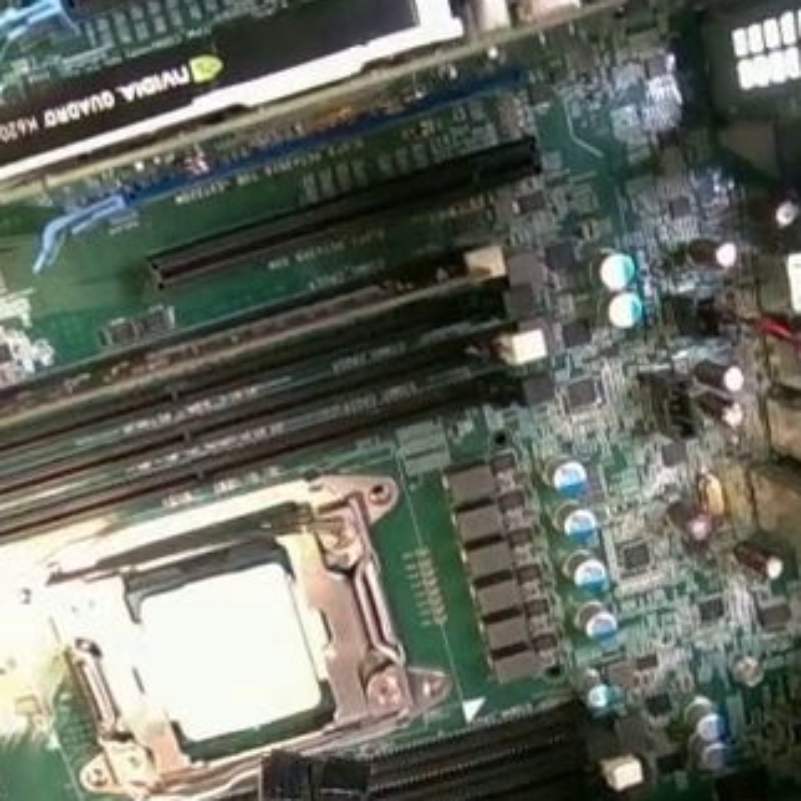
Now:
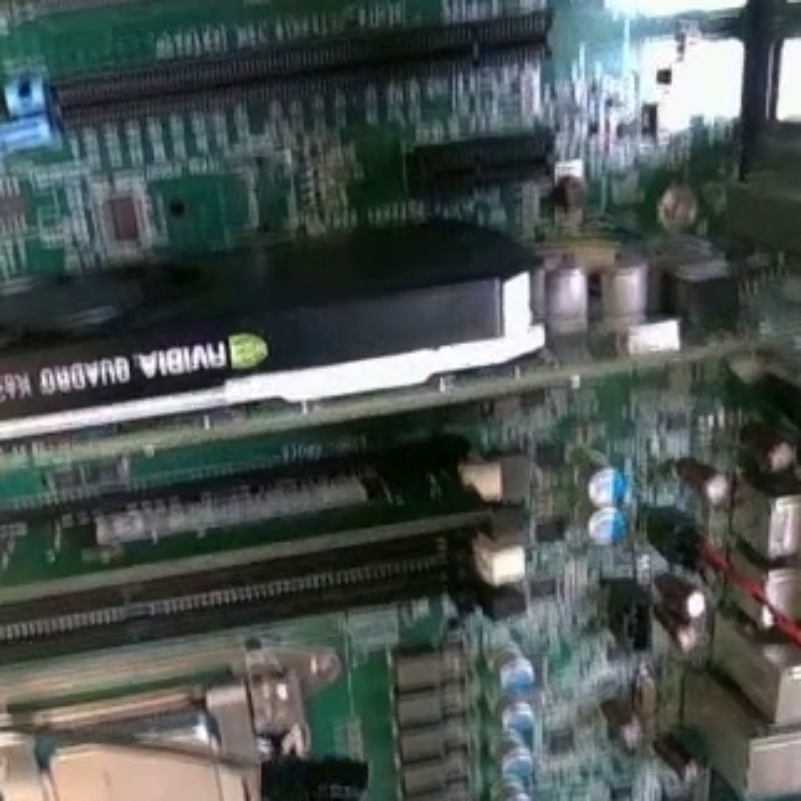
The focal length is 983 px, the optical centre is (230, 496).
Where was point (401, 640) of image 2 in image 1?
[453, 460]
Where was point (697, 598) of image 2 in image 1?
[734, 372]
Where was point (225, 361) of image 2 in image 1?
[188, 79]
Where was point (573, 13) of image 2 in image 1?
out of view
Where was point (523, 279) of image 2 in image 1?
out of view
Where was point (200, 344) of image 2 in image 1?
[166, 70]
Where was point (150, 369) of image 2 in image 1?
[130, 94]
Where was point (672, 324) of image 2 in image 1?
out of view
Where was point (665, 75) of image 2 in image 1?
out of view
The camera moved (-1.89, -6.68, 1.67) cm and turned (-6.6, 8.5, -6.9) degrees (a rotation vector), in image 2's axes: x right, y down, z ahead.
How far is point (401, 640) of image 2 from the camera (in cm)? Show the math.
In image 1: (453, 460)
Lens distortion: small
Without the rotation = (453, 460) rotated by (6.6, -8.5, 6.9) degrees = (315, 366)
Shift in y = 366 - 640 = -274 px
Pixels from centre = 366 - 496 = -130 px
Depth = (focal length · move down - pixels from centre · move ahead) / shift = (983 · (-6.68) - (-130) · 1.67) / (-274) = (-6566.44 - (-217.1)) / (-274) = -6349.34 / (-274) = 23.2 cm
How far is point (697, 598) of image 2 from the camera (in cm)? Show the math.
In image 1: (734, 372)
Lens distortion: small
Without the rotation = (734, 372) rotated by (6.6, -8.5, 6.9) degrees = (586, 317)
Shift in y = 317 - 598 = -281 px
Pixels from centre = 317 - 496 = -179 px
Depth = (focal length · move down - pixels from centre · move ahead) / shift = (983 · (-6.68) - (-179) · 1.67) / (-281) = (-6566.44 - (-298.93)) / (-281) = -6267.51 / (-281) = 22.3 cm
